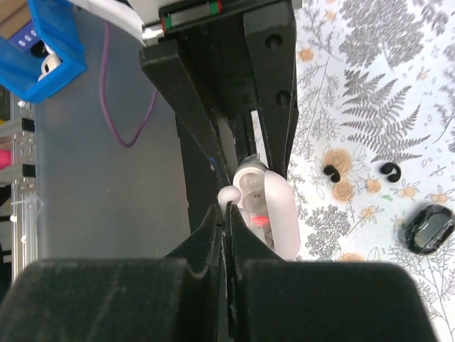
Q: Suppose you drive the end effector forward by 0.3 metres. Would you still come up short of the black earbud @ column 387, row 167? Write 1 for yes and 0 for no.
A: 0
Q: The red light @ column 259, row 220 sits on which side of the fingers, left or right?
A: right
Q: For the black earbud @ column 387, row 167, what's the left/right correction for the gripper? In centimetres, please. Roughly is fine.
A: right 21
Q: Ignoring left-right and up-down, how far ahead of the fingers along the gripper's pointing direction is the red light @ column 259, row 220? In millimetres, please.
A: 10
